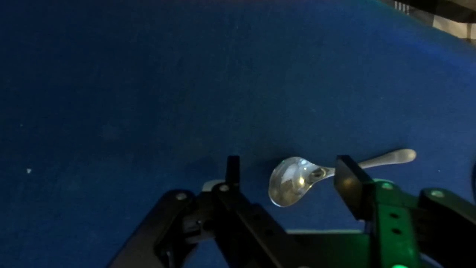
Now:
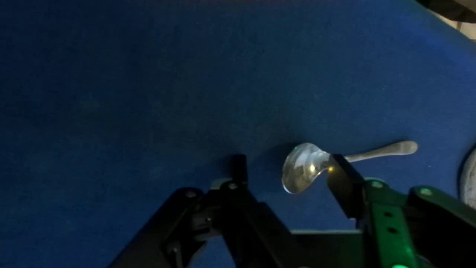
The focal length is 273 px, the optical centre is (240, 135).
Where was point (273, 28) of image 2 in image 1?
[267, 54]
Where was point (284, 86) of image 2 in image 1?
[280, 104]
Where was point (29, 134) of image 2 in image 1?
[61, 161]
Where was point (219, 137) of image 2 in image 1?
[222, 153]
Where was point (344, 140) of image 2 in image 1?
[343, 150]
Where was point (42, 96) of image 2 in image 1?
[70, 128]
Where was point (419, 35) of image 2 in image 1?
[413, 46]
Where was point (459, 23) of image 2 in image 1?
[469, 22]
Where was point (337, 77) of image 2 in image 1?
[332, 91]
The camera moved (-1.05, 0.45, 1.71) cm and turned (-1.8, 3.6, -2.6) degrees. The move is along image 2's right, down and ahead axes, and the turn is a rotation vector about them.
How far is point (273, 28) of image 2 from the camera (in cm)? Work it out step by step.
Match in image 1: (267, 54)
Lens distortion: small
Without the rotation = (267, 54) rotated by (1.8, -3.6, 2.6) degrees = (254, 46)
Disparity in x = 254 - 273 = -19 px
Pixels from centre = 254 - 240 = 14 px
Depth = (focal length × move right - pixels from centre × move ahead) / disparity = (273 × (-1.05) - 14 × 1.71) / (-19) = (-286.65 - 23.94) / (-19) = -310.59 / (-19) = 16.3 cm
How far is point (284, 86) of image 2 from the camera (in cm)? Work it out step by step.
Match in image 1: (280, 104)
Lens distortion: small
Without the rotation = (280, 104) rotated by (1.8, -3.6, 2.6) degrees = (264, 97)
Disparity in x = 264 - 284 = -20 px
Pixels from centre = 264 - 240 = 24 px
Depth = (focal length × move right - pixels from centre × move ahead) / disparity = (273 × (-1.05) - 24 × 1.71) / (-20) = (-286.65 - 41.04) / (-20) = -327.69 / (-20) = 16.4 cm
